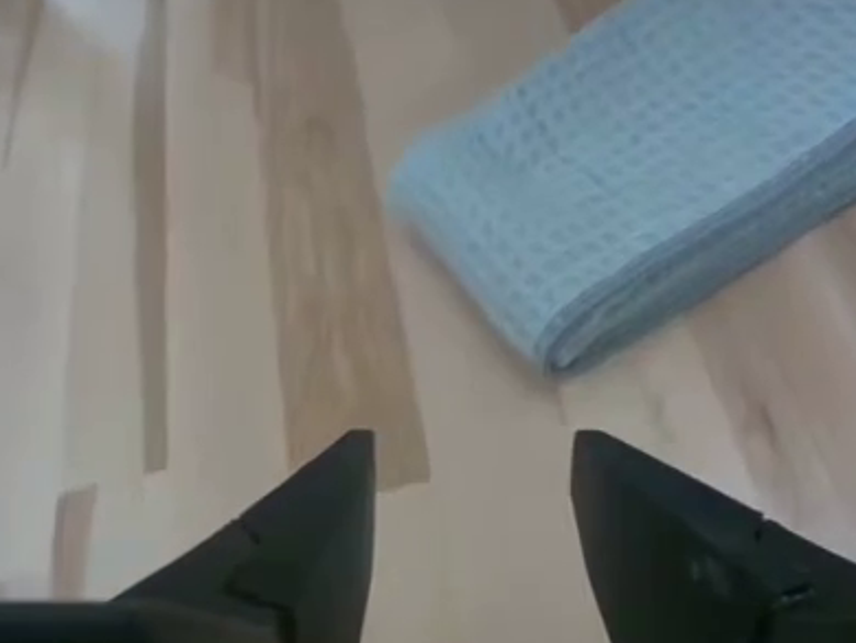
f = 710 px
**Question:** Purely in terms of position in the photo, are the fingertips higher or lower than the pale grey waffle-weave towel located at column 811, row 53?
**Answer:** Lower

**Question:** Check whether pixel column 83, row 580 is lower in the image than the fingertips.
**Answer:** Yes

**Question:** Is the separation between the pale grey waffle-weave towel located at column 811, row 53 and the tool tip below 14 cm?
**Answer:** No

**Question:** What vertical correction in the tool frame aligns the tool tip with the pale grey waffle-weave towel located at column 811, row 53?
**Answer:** Up 6.0 cm

